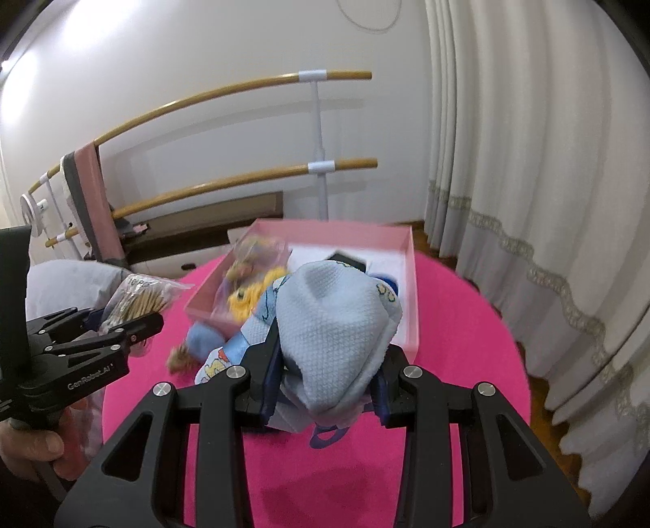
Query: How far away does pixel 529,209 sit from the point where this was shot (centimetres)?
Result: 74.1
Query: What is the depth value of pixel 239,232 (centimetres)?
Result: 123.5
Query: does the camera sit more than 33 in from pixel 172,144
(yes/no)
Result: Yes.
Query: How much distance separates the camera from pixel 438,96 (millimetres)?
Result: 1050
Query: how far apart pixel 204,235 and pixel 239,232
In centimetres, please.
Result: 21.0
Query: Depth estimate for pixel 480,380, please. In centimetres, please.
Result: 21.1
